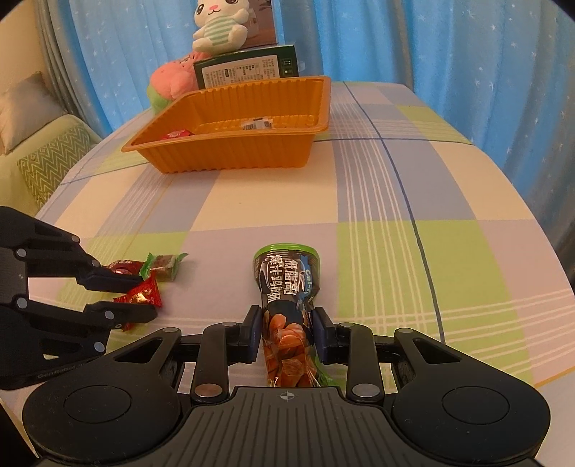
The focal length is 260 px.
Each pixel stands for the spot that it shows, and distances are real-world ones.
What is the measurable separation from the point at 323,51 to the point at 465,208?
65.9 centimetres

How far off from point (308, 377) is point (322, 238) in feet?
0.456

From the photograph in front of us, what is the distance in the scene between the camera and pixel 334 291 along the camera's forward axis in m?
0.195

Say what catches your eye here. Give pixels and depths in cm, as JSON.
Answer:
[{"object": "orange tray", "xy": [230, 158], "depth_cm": 31.0}, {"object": "green snack pouch", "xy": [287, 308], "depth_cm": 13.5}]

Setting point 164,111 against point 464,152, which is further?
point 164,111

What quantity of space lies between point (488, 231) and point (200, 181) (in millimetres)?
334

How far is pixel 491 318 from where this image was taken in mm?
155

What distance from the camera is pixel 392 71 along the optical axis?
1.966 feet

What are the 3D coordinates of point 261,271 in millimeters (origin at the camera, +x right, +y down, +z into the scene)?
(-15, 14, 162)

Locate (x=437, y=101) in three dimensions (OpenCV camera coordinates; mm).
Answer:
(465, -451, 645)

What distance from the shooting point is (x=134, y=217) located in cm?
29.1

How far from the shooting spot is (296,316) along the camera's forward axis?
0.131 metres

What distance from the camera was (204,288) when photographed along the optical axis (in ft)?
0.688

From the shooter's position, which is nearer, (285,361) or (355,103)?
(285,361)

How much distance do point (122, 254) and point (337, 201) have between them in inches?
9.14

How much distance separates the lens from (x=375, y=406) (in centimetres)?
5.2

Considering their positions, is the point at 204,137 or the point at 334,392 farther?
the point at 204,137

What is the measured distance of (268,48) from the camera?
400 mm
